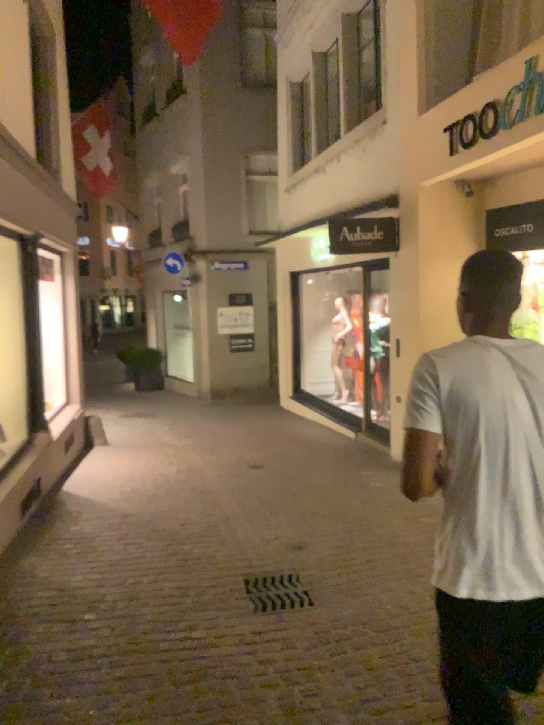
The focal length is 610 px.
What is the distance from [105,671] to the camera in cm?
279

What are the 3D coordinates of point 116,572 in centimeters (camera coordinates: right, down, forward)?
(-99, 139, 390)

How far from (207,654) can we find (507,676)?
1636 millimetres

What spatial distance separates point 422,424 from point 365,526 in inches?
129

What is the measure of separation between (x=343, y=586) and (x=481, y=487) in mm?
2398

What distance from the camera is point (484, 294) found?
5.31 feet

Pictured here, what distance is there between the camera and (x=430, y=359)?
5.12 feet

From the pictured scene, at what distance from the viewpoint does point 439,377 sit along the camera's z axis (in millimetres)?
1532

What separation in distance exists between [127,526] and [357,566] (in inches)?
72.7

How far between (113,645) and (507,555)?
88.1 inches

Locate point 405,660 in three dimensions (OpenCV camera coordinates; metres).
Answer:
(0.62, 1.42, 2.84)

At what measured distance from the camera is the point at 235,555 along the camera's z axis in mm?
4176

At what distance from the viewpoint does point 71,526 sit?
4.72 m

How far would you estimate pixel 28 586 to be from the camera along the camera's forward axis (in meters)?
3.69

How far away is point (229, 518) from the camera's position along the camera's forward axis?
192 inches

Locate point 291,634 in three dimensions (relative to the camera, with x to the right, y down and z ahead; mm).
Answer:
(108, 1432, 3121)

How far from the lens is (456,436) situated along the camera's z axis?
152 cm
